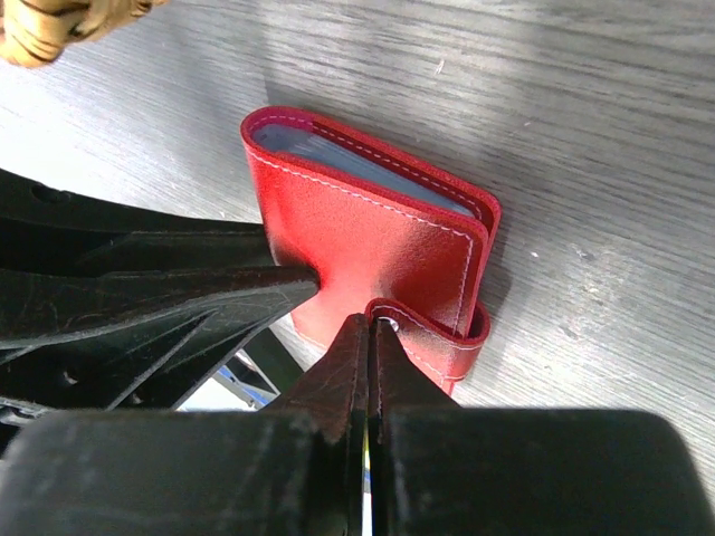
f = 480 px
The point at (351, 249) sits 5.7 inches from the camera.
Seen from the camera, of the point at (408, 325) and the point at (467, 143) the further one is the point at (408, 325).
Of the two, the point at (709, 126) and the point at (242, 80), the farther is the point at (242, 80).
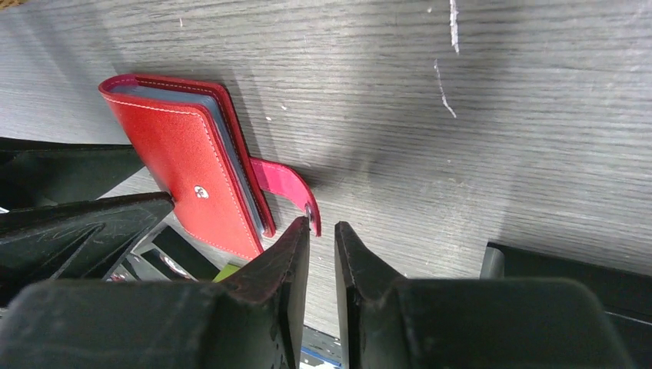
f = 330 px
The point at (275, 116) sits 5.8 inches from the camera.
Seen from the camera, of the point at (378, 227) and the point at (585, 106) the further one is the point at (378, 227).
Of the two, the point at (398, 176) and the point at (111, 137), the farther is the point at (111, 137).
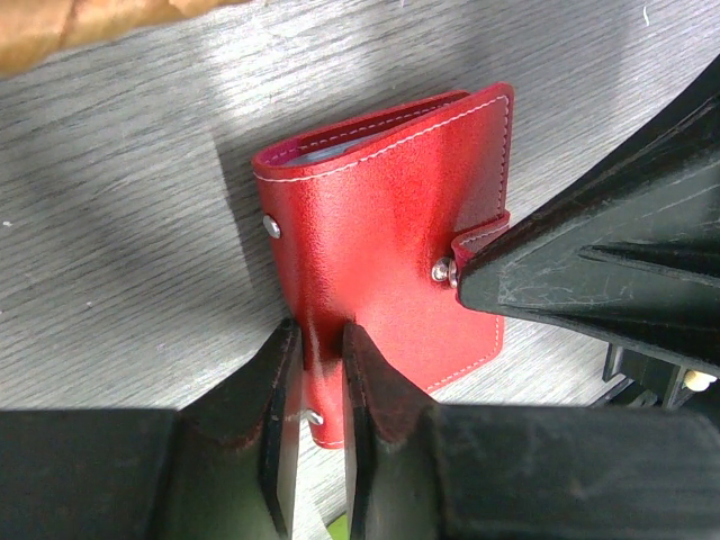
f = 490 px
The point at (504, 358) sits 9.4 inches from the camera.
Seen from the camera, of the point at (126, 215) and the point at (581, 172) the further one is the point at (581, 172).
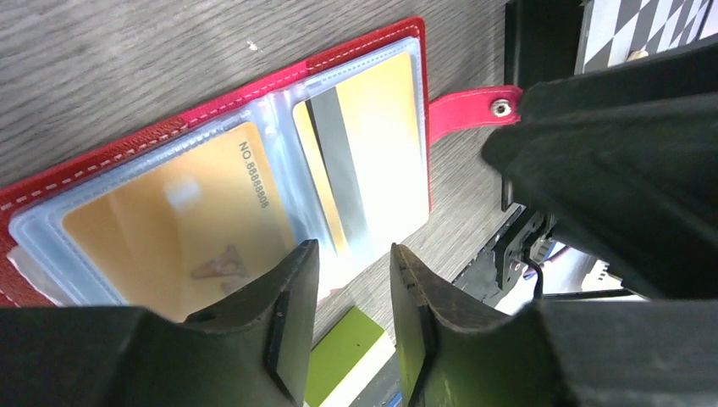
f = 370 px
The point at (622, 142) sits 4.1 inches from the camera.
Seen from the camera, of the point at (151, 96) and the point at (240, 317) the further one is the point at (151, 96).
